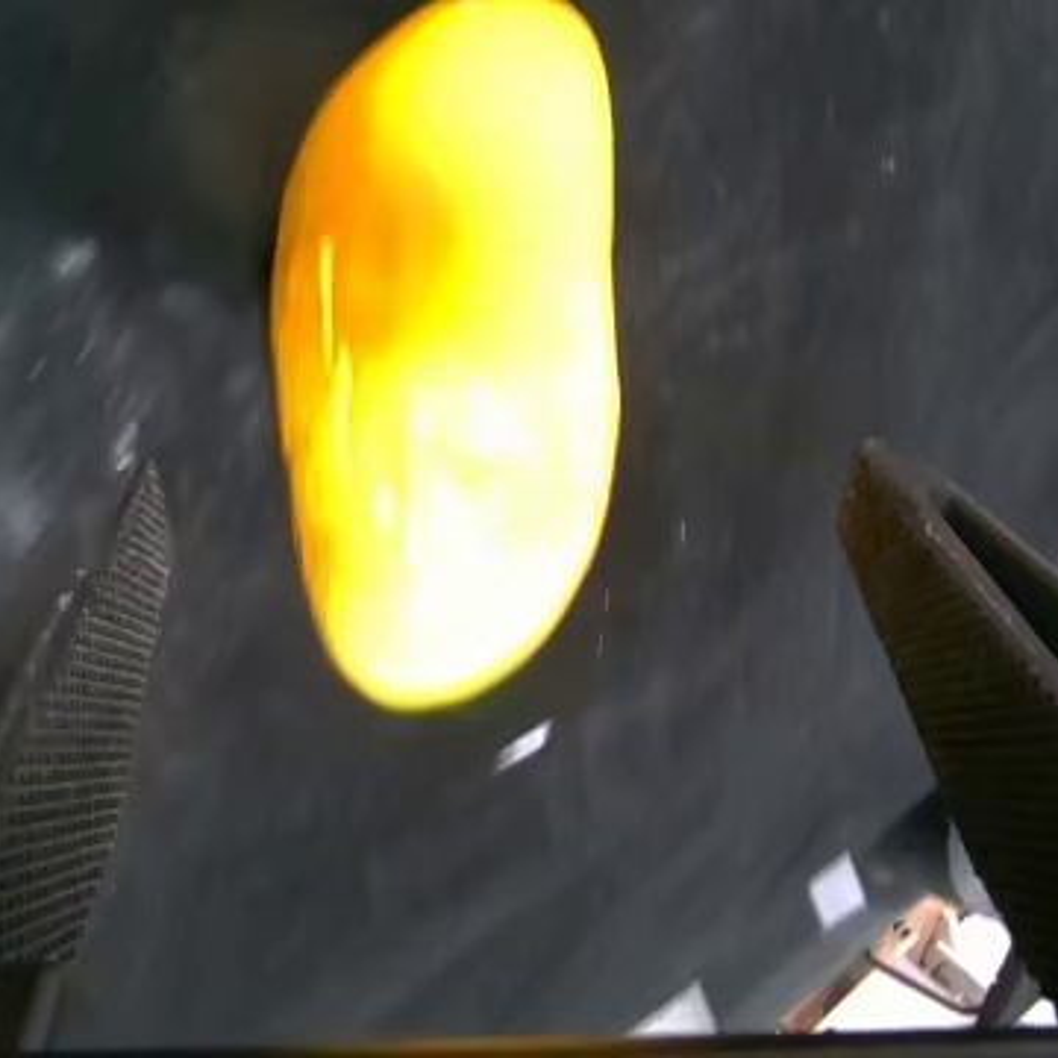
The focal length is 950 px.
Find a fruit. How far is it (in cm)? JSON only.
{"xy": [448, 354], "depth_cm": 14.3}
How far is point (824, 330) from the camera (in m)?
0.26
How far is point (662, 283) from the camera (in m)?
0.22
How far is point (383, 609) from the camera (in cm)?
16.4
